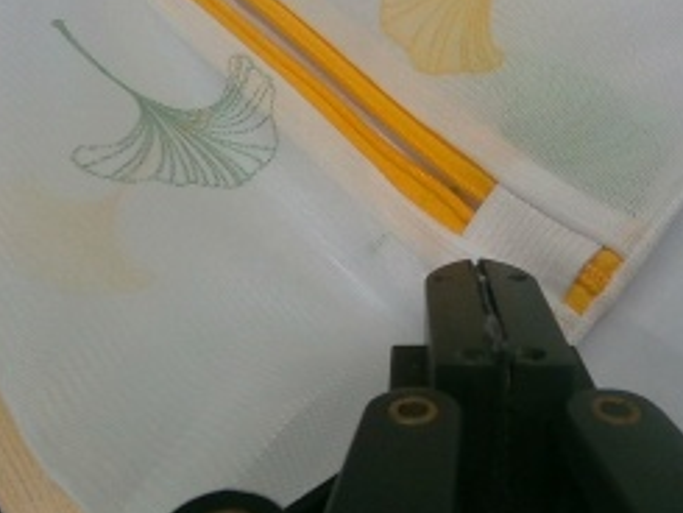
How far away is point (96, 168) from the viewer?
0.476 feet

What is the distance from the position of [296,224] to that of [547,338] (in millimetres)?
61

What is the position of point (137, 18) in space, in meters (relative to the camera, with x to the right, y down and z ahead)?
(-0.052, -0.062, 0.169)

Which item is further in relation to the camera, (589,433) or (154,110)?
(154,110)

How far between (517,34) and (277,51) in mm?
55

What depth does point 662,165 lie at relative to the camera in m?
0.11

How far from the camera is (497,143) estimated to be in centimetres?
11.7

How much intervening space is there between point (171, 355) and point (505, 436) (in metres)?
0.06

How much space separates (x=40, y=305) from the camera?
13.0cm

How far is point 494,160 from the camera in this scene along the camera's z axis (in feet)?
0.38

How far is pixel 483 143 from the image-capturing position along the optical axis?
0.12 metres

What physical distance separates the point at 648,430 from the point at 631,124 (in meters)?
0.07

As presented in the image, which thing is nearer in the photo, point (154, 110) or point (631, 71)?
point (631, 71)

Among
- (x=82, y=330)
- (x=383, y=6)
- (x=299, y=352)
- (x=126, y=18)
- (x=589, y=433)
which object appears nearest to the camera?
(x=589, y=433)

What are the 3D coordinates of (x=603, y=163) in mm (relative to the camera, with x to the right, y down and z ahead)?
(50, -18, 111)

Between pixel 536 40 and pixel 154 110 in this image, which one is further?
pixel 154 110

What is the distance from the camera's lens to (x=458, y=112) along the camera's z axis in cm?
12.2

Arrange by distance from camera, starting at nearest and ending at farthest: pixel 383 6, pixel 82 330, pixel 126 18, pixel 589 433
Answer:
pixel 589 433
pixel 82 330
pixel 383 6
pixel 126 18

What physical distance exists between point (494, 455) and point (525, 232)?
3.9 centimetres

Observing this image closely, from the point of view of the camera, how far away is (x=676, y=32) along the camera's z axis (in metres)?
0.12

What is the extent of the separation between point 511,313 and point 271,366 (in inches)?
1.70

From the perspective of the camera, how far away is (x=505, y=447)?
6.9 cm

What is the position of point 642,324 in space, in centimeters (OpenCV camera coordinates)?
(5.1, 1.2, 9.7)
